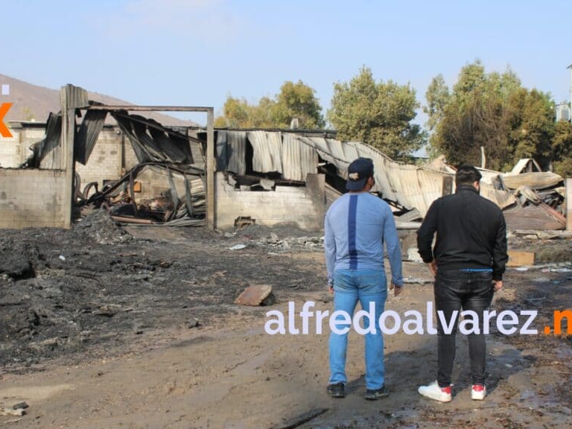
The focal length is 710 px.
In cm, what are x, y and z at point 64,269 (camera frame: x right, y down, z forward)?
(-378, 95, 1196)

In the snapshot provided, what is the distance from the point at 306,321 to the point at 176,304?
2387mm

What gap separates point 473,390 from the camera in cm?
522

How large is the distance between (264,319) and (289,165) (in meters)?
15.8

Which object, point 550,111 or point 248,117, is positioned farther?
point 248,117

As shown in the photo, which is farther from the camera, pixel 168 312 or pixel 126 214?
pixel 126 214

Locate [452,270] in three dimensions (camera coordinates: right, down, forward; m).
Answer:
(1.21, 0.41, 5.21)

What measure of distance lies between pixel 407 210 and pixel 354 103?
23.6m

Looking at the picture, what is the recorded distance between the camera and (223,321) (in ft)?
28.2

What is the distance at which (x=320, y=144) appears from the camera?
25264 millimetres

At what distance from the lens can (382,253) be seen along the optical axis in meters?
5.40

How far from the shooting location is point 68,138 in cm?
2130

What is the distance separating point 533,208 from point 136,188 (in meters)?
13.8

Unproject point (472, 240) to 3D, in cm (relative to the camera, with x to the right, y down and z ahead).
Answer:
(135, 19, 518)

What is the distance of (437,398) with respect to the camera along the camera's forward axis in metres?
5.17

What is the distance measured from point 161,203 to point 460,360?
17.5 metres

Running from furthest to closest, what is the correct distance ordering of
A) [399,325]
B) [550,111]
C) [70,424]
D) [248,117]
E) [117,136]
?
[248,117] > [550,111] > [117,136] > [399,325] > [70,424]

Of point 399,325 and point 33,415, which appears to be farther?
point 399,325

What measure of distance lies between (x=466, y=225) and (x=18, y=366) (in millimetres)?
4170

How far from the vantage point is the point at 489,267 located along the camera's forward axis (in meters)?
5.19

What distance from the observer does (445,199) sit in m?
5.29

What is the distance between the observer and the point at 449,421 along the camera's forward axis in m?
4.79

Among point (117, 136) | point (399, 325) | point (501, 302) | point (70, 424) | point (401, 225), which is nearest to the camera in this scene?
point (70, 424)
